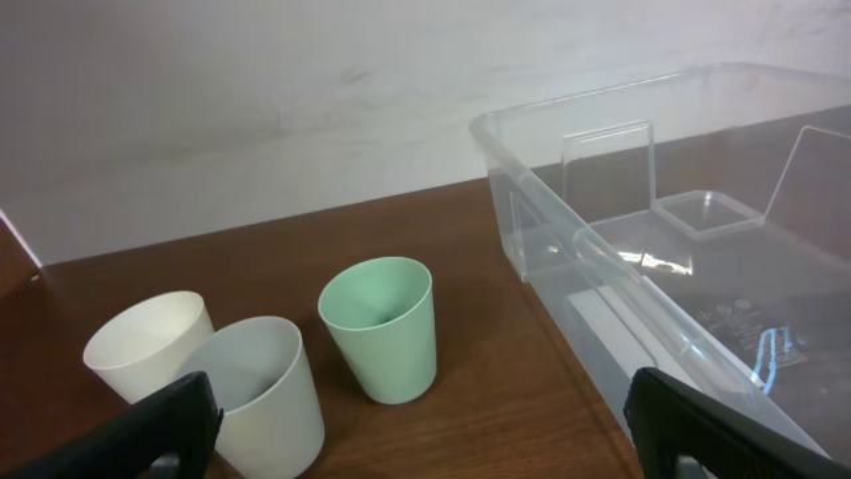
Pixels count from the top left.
Depth-wise, of the container at (672,174) and the green cup at (376,308), the nearer is the green cup.
The container at (672,174) lies at a distance from the green cup at (376,308) of about 340 mm.
Measured end to end, the green cup at (376,308) is approximately 103 mm.
The green cup at (376,308) is approximately 67 mm in width.
